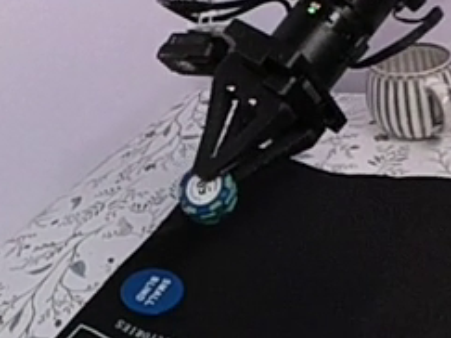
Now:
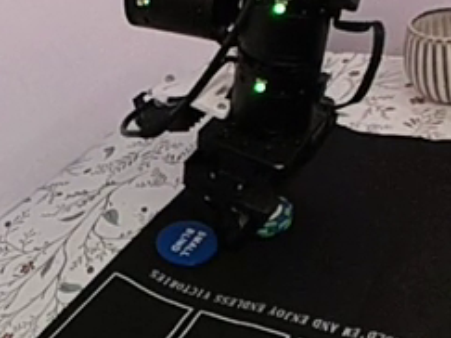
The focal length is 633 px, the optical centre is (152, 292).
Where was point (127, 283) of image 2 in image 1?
[92, 335]
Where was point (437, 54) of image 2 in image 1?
[398, 90]
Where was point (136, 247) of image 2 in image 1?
[101, 298]
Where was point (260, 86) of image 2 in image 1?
moved
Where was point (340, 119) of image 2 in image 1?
[306, 160]
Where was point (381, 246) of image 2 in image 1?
[347, 288]
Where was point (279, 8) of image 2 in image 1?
moved
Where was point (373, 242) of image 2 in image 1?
[339, 284]
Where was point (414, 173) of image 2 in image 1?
[379, 212]
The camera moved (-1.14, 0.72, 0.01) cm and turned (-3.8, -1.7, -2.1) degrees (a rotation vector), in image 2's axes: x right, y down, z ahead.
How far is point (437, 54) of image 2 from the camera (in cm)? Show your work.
In image 1: (398, 90)
Lens distortion: too large to triangulate
Depth by eye ≈ 51.2 cm
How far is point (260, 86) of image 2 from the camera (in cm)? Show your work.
In image 1: it moved, so can't triangulate
Depth by eye ≈ 38.1 cm
